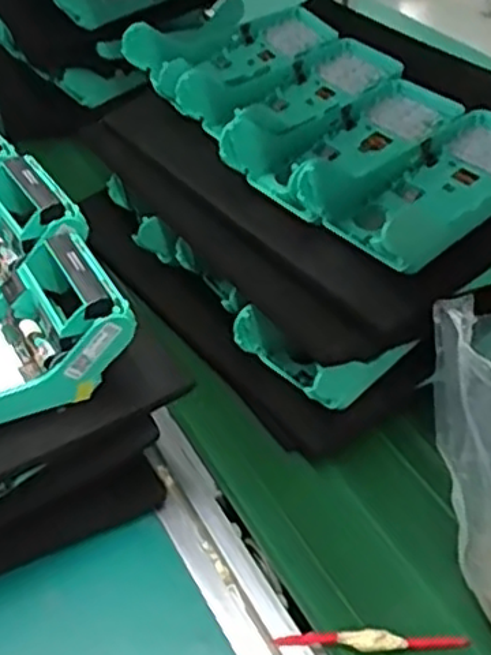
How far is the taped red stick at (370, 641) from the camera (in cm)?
43.8
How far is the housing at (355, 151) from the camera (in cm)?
57.1
